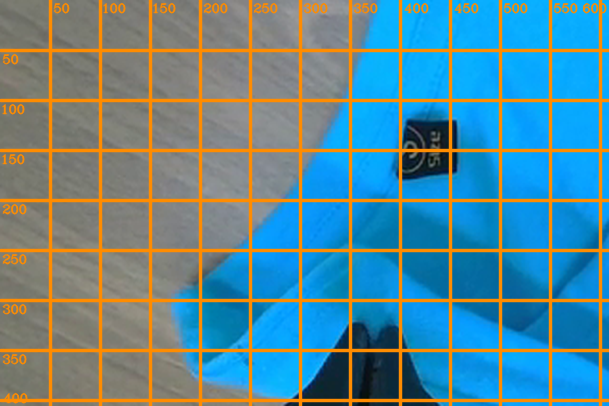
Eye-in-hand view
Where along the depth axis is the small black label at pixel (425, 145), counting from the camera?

20.2 centimetres

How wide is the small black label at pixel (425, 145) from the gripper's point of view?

1.5 centimetres

